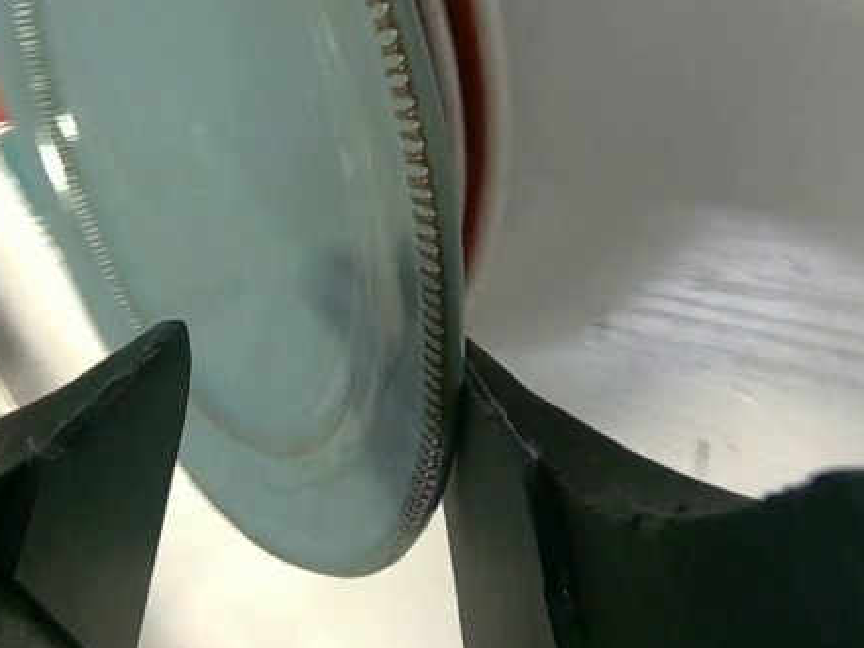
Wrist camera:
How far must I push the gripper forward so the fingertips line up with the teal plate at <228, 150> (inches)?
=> Approximately 2.4 in.
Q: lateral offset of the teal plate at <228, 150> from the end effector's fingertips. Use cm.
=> 2.1 cm to the left, more or less.
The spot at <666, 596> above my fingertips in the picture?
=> No.
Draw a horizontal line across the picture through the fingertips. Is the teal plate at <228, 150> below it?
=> No.
